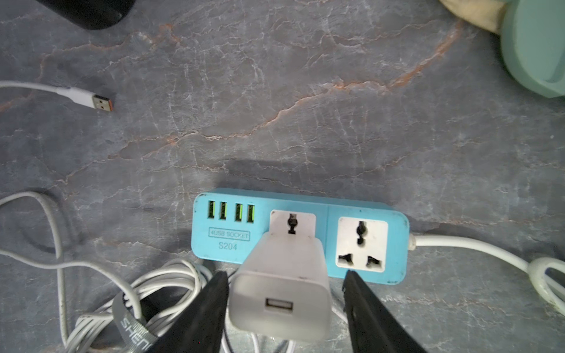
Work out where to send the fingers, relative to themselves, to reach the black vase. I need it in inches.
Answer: left by 6.9 inches / up by 5.1 inches / forward by 6.1 inches
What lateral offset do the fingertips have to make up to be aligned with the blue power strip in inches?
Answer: left by 1.5 inches
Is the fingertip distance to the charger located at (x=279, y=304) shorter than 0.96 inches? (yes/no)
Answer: yes
